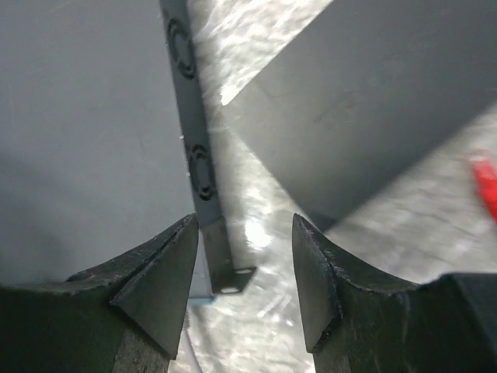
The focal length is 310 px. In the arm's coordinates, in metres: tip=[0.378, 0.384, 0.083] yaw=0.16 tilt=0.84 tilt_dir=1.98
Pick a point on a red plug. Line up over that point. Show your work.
Red plug: at (484, 171)
Where the gripper would land: (273, 205)
Gap right in the picture ≈ 0.127 m
Gap up in the picture ≈ 0.025 m
Picture right, in the arm's axes = (cos(yaw), sin(yaw)) = (cos(0.16), sin(0.16)) = (0.987, 0.159)
Picture up, in the arm's axes = (-sin(yaw), cos(yaw)) = (-0.159, 0.987)
Move = gap right × picture right + gap up × picture up = 0.127 × (0.987, 0.159) + 0.025 × (-0.159, 0.987) = (0.121, 0.045) m
Goal = tip + move = (0.378, 0.384) + (0.121, 0.045) = (0.499, 0.429) m
Distance to move = √(0.121² + 0.045²) = 0.129 m
Lined up before the move (within 0.02 m)? 0.129 ≥ 0.02, so no
